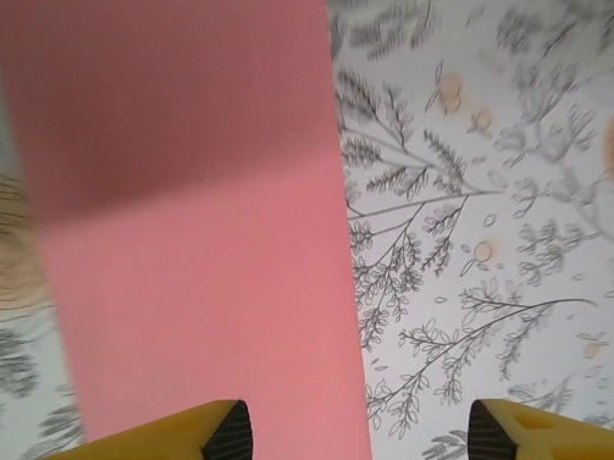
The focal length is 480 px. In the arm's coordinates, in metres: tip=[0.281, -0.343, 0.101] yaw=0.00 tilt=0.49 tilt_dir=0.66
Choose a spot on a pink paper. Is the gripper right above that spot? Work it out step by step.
Pink paper: at (166, 78)
Going straight down, the gripper lands at: (265, 309)
Gap right in the image ~ -0.028 m
Gap up in the image ~ 0.079 m
Image right, in the arm's axes = (cos(yaw), sin(yaw)) = (cos(0.00), sin(0.00)) = (1.000, 0.000)
Image up, in the arm's axes = (-sin(yaw), cos(yaw)) = (0.000, 1.000)
Move = gap right * image right + gap up * image up = -0.028 * (1.000, 0.000) + 0.079 * (0.000, 1.000) = (-0.028, 0.079) m
New position = tip + move = (0.281, -0.343) + (-0.028, 0.079) = (0.253, -0.264) m
Distance to move = sqrt((-0.028)**2 + 0.079**2) = 0.084 m
Lined up (within 0.02 m)? 0.084 >= 0.02, so no
